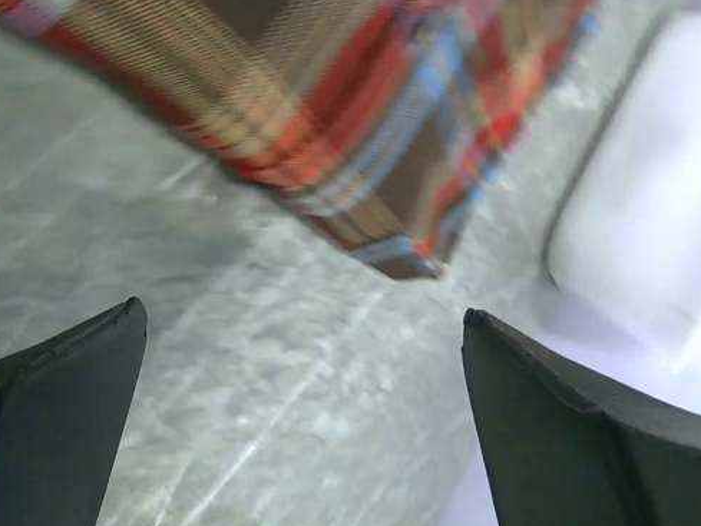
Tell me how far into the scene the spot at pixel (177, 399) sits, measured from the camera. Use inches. around 9.1 in
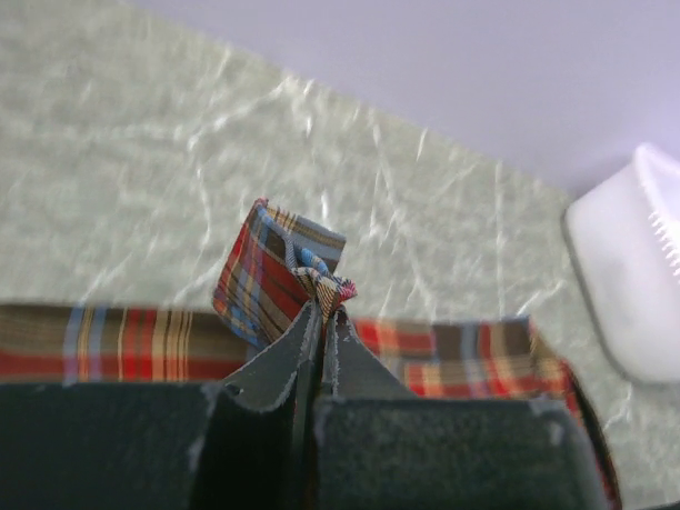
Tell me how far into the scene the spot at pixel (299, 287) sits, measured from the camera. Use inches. around 6.5 in
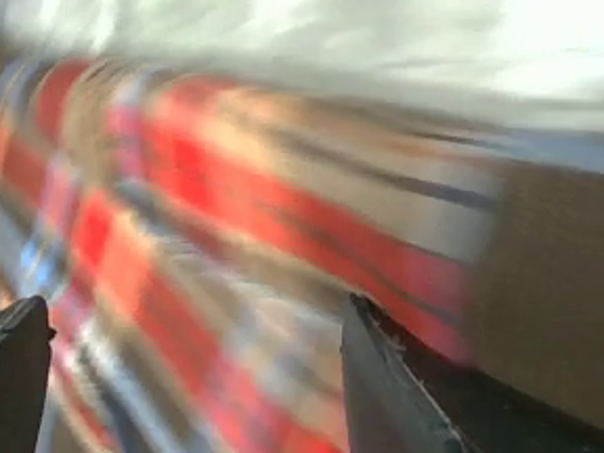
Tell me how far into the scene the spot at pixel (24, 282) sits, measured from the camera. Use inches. around 11.2 in
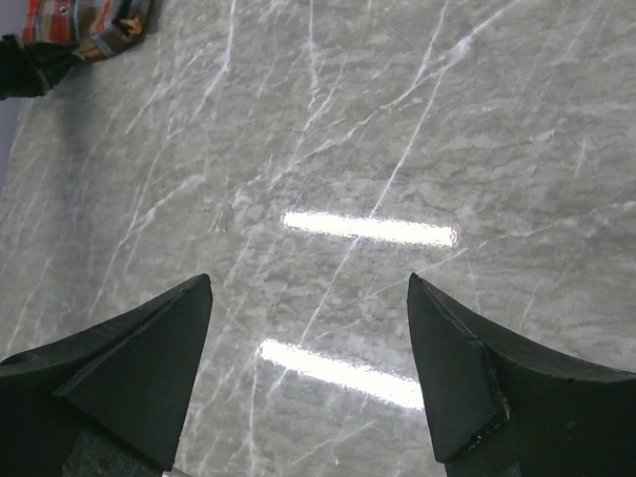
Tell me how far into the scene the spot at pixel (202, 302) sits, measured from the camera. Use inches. around 5.6 in
